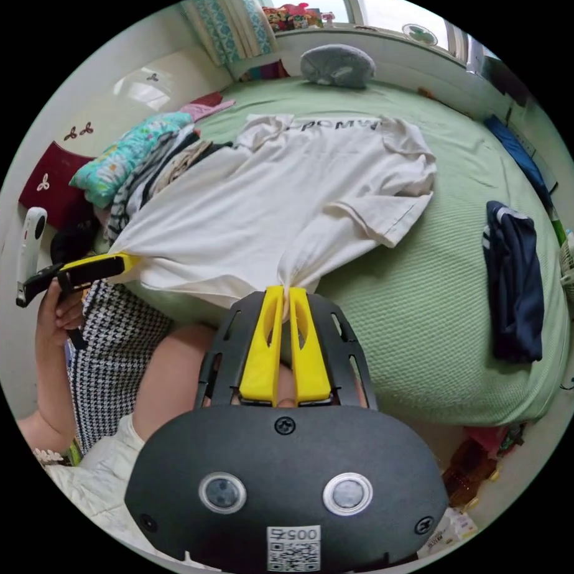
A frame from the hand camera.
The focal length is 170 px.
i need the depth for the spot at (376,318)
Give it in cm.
21.0 cm
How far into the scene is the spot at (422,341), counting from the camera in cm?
18.3 cm
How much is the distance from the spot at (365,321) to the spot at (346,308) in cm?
3.2 cm
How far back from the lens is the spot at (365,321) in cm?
21.3 cm
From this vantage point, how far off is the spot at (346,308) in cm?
22.5 cm
